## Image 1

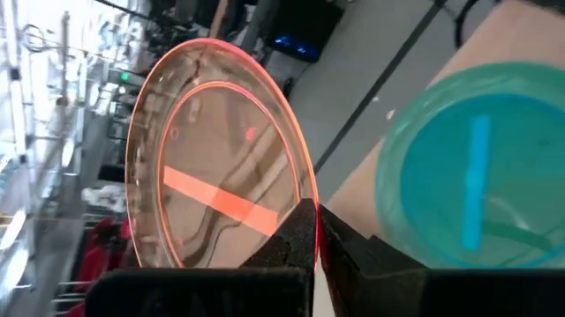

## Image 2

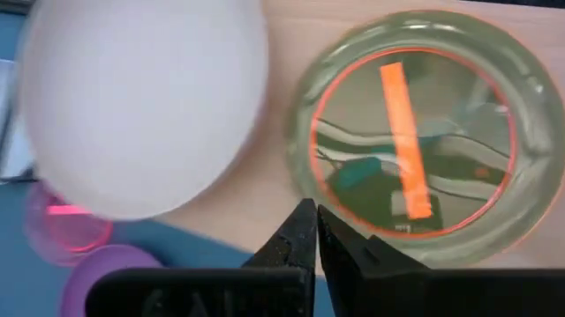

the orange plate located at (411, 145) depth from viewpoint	17.7 centimeters
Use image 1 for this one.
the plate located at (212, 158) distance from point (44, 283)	517.1 centimeters
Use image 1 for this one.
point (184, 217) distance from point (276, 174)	8.1 centimeters
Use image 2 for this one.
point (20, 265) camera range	43.5 centimeters
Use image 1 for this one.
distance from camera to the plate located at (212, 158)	16.2 centimeters
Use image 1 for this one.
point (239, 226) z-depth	15.1 centimeters
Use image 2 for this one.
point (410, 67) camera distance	17.8 centimeters
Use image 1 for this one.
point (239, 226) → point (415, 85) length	149.4 centimeters
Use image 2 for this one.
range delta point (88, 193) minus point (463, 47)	3.4 centimeters
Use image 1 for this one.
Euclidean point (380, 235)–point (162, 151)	19.0 centimeters
